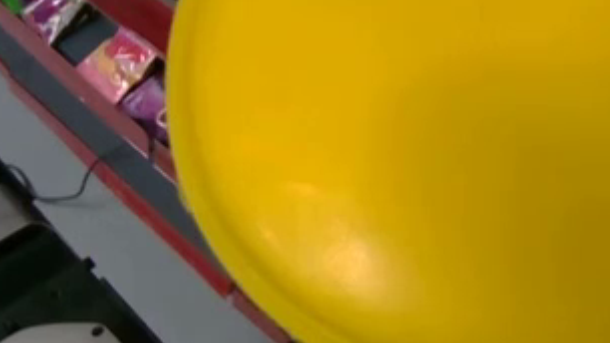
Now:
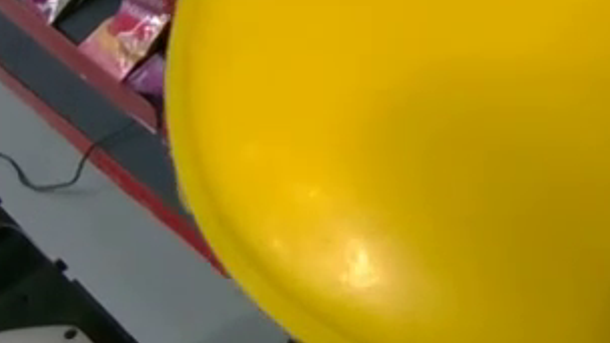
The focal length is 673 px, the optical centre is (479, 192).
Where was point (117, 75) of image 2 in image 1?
[112, 98]
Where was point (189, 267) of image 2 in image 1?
[188, 285]
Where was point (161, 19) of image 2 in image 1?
[155, 45]
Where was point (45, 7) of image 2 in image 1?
[45, 26]
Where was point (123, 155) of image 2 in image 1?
[124, 171]
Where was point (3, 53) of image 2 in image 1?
[14, 64]
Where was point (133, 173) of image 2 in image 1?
[135, 189]
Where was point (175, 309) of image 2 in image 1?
[172, 328]
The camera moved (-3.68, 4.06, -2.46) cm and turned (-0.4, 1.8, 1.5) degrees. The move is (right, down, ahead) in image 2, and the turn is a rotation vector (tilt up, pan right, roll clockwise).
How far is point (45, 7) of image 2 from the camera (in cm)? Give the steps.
In image 1: (45, 26)
Lens distortion: small
Corrected for the turn = (45, 26) rotated by (0.4, -1.8, -1.5) degrees = (9, 29)
Parallax in x = 9 - 45 = -36 px
Pixels from centre = 9 - 479 = -470 px
Depth = (focal length · move right - pixels from centre · move ahead) / parallax = (673 · (-3.68) - (-470) · (-2.46)) / (-36) = (-2476.64 - 1156.2) / (-36) = -3632.84 / (-36) = 100.9 cm
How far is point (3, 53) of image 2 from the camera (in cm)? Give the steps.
In image 1: (14, 64)
Lens distortion: small
Corrected for the turn = (14, 64) rotated by (0.4, -1.8, -1.5) degrees = (-22, 69)
Parallax in x = -22 - 3 = -25 px
Pixels from centre = -22 - 479 = -501 px
Depth = (focal length · move right - pixels from centre · move ahead) / parallax = (673 · (-3.68) - (-501) · (-2.46)) / (-25) = (-2476.64 - 1232.46) / (-25) = -3709.1 / (-25) = 148.4 cm
